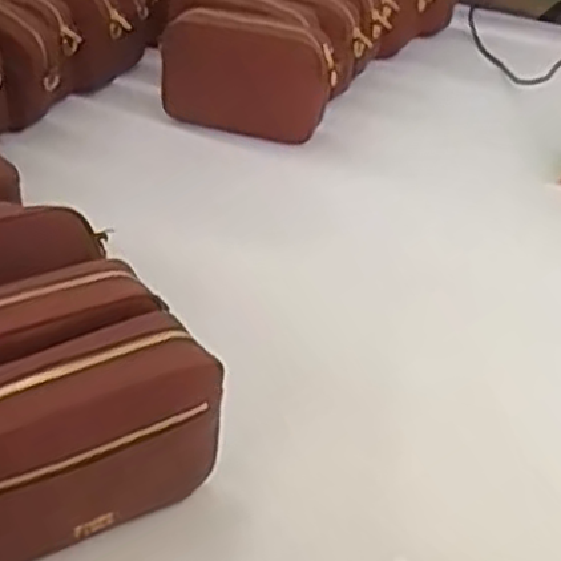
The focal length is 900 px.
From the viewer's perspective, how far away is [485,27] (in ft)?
4.568

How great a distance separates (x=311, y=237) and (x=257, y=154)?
180mm

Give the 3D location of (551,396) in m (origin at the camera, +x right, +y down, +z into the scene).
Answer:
(0.218, 0.094, 0.744)

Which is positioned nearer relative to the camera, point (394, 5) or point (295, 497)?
point (295, 497)

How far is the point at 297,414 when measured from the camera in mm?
680

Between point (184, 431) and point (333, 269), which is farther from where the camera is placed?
point (333, 269)

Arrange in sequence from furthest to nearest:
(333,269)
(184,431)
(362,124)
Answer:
(362,124) → (333,269) → (184,431)

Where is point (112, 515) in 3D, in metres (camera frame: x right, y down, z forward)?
(-0.103, 0.144, 0.542)

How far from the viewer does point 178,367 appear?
0.520 meters

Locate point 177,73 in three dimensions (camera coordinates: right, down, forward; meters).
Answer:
(-0.116, -0.230, 1.011)

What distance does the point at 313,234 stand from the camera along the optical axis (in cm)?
85.8

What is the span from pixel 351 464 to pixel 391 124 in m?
0.538

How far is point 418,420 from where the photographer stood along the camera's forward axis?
2.335ft

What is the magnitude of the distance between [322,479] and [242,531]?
8.1cm

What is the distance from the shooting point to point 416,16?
4.058 ft

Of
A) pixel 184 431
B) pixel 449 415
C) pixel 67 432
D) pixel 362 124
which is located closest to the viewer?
pixel 67 432

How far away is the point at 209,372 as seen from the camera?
537mm

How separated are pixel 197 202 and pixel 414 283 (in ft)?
0.736

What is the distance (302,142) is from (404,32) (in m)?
0.326

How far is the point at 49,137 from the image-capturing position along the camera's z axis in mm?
990

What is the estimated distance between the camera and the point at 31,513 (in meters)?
0.492

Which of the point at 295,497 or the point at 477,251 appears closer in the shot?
the point at 295,497

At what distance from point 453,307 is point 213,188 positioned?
10.68 inches
